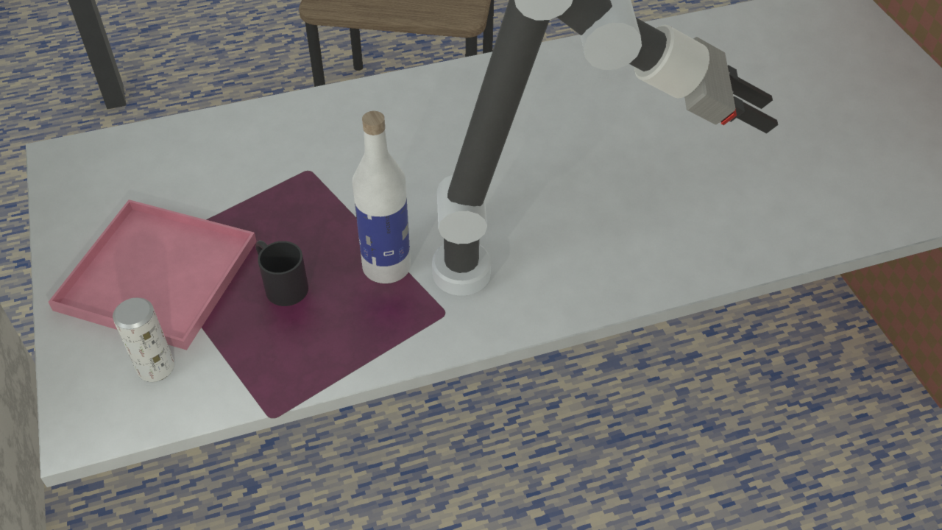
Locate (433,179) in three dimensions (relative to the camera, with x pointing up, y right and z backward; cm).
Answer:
(14.4, -6.4, -165.1)

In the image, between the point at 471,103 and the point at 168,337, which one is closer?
the point at 168,337

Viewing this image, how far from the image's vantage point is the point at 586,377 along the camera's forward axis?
2.148 meters

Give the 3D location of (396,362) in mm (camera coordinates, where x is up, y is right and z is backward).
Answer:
(-141, -108, -1406)

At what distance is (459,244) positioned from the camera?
142.1 cm

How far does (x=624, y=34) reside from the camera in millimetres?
1139

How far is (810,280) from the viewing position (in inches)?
60.70

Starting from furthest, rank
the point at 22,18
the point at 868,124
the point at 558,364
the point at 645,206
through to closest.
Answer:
1. the point at 22,18
2. the point at 558,364
3. the point at 868,124
4. the point at 645,206

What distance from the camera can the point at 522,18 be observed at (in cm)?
113.1

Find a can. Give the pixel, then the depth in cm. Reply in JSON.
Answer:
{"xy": [143, 339], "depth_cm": 130.4}

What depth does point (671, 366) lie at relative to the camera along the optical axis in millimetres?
2170

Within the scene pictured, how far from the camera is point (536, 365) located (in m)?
2.169

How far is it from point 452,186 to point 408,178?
310mm

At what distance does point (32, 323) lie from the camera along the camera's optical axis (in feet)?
7.332

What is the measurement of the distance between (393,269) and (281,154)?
35.8 centimetres

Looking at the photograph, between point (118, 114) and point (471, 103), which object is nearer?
point (471, 103)

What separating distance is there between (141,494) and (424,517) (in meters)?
0.573

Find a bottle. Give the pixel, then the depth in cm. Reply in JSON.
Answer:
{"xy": [381, 207], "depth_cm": 137.4}

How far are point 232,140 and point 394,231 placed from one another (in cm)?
45.7
